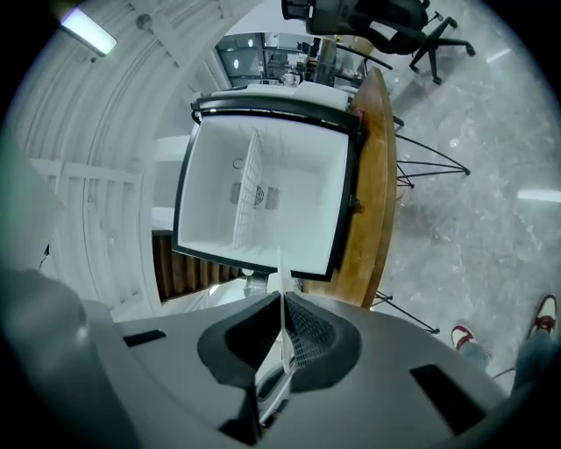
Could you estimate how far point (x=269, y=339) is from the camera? 3.4 inches
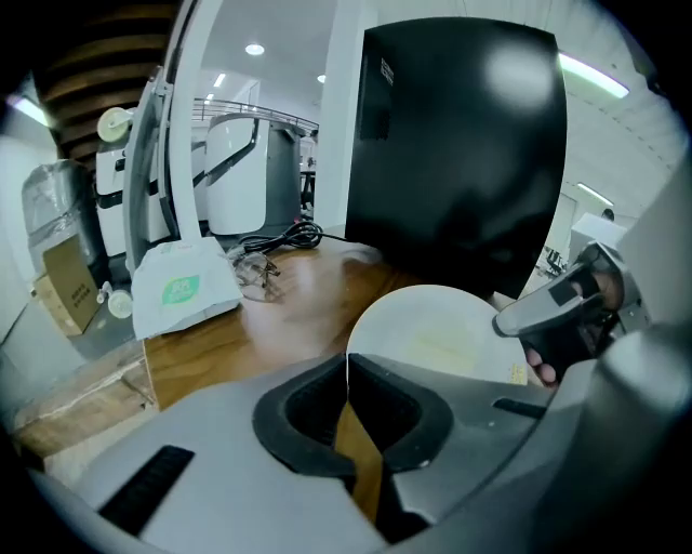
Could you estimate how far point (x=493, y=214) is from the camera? 7.3 inches
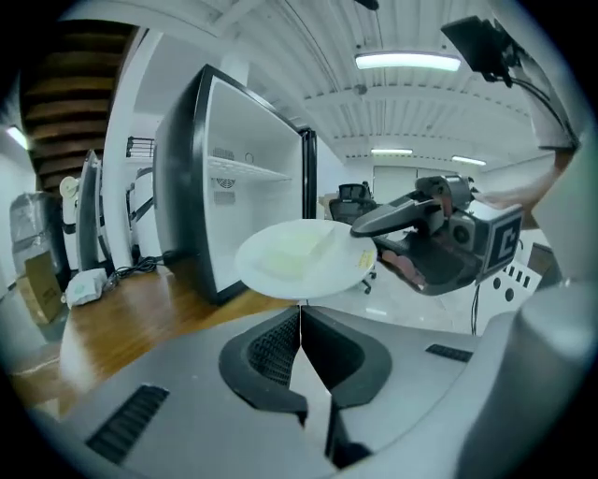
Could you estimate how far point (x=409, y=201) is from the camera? 5.0 inches
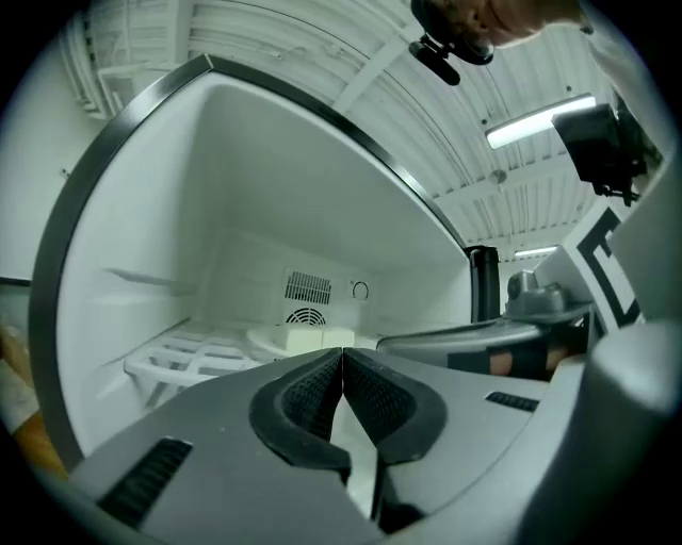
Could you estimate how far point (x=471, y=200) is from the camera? 107.4 inches
